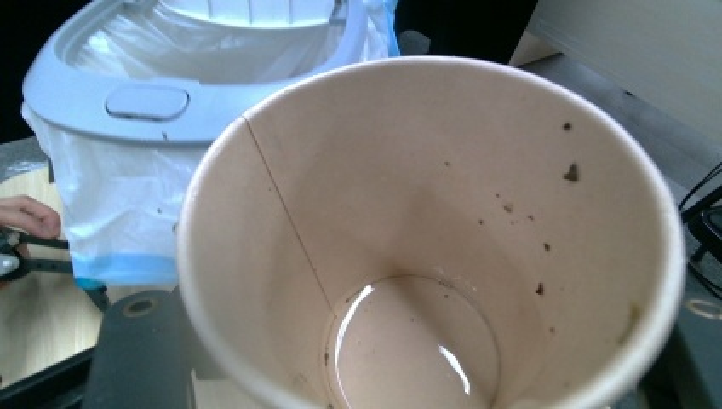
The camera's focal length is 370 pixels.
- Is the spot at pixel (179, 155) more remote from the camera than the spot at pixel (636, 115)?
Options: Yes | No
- No
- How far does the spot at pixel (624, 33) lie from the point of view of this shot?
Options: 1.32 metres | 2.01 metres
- 1.32 metres
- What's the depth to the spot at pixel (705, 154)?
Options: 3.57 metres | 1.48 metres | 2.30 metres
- 1.48 metres
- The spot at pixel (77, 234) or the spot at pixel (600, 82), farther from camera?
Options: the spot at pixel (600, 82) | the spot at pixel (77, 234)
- the spot at pixel (600, 82)
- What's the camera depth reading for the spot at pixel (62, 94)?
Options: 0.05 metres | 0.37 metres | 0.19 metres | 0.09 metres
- 0.19 metres
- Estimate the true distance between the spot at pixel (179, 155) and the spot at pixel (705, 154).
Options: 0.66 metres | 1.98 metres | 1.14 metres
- 1.98 metres
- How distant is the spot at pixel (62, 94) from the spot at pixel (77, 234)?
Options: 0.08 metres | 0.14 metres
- 0.08 metres
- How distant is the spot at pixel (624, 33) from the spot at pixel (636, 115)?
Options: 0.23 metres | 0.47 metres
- 0.47 metres
